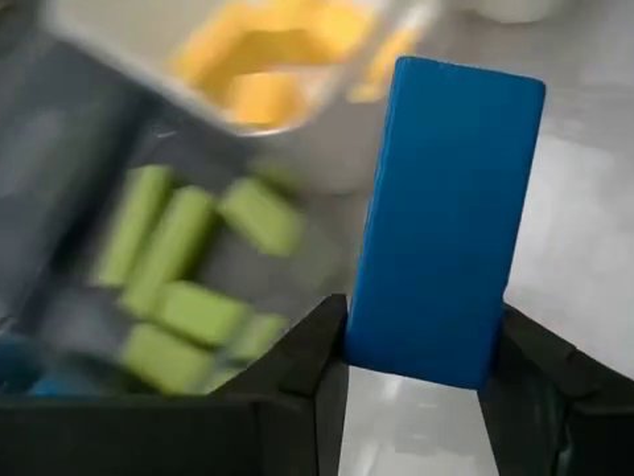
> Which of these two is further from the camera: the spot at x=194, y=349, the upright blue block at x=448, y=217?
The spot at x=194, y=349.
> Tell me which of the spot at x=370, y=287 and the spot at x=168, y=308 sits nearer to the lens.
The spot at x=370, y=287.
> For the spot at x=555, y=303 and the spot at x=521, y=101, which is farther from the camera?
The spot at x=555, y=303.
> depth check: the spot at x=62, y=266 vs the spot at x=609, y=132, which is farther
The spot at x=62, y=266.
